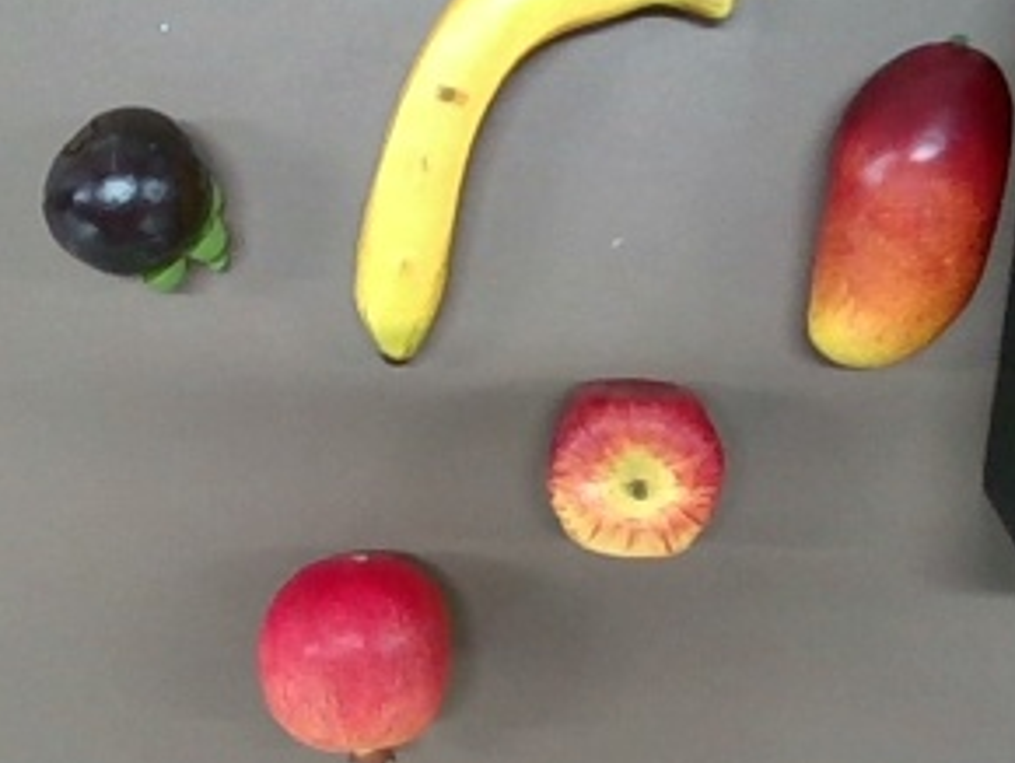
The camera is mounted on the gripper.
Q1. the apple at pixel (635,467), width
[cm] No need to be exact. Leave out the unit.
A1. 6

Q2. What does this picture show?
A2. Several pieces of fruit, or lifelike copies of them, are spread out on a plain grey-brown surface, with part of a black object at the right edge.

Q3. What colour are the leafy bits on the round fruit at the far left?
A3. They are green.

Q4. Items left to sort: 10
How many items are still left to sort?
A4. 10 items

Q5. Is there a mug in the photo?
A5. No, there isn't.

